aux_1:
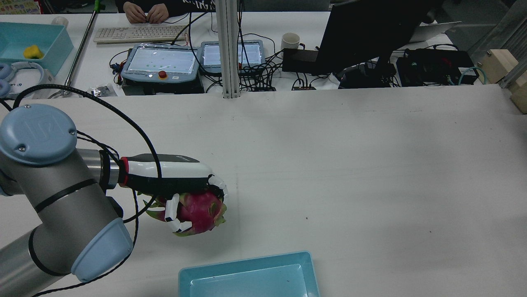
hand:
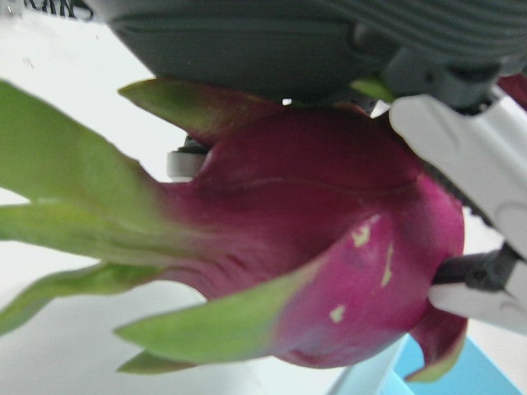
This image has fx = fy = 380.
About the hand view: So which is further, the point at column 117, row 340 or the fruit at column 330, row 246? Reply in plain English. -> It would be the point at column 117, row 340.
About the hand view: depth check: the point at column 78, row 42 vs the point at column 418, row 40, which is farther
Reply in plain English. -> The point at column 78, row 42 is deeper.
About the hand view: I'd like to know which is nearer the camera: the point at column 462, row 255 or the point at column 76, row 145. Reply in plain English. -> the point at column 76, row 145
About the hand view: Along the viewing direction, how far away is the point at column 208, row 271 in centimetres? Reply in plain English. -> The camera is 11.4 cm from the point at column 208, row 271.
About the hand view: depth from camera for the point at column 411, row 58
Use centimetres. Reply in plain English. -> Around 7.4 cm.
